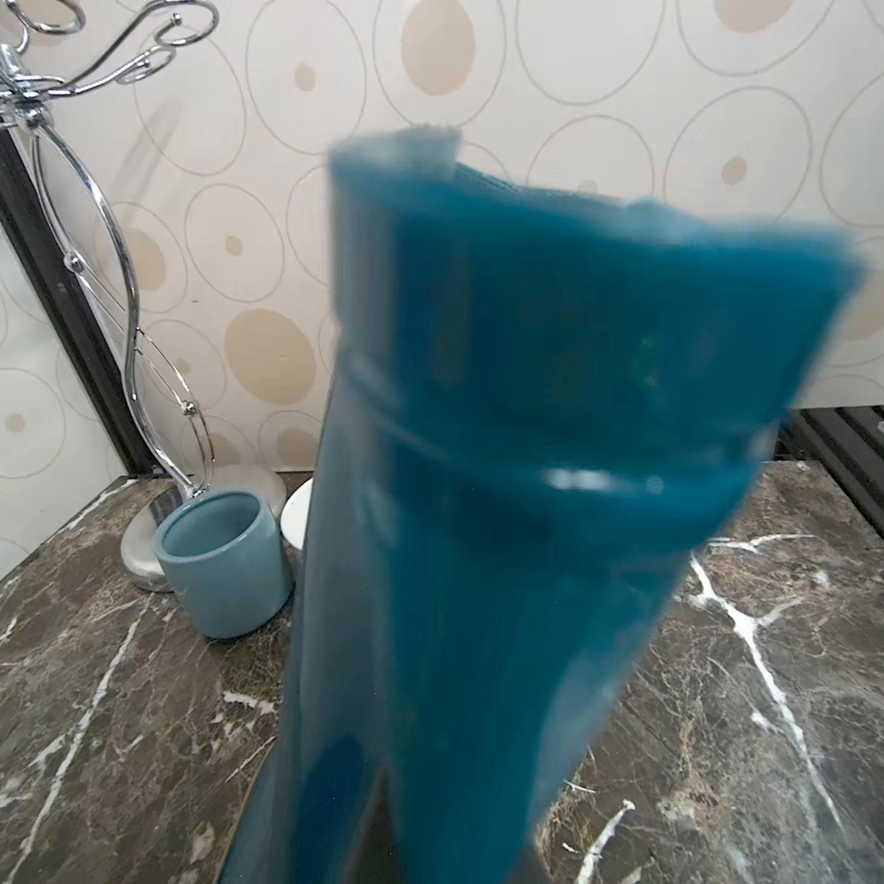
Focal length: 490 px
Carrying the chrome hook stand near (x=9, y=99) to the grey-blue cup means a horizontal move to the right in the frame.
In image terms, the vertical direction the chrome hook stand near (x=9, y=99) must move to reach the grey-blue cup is down.
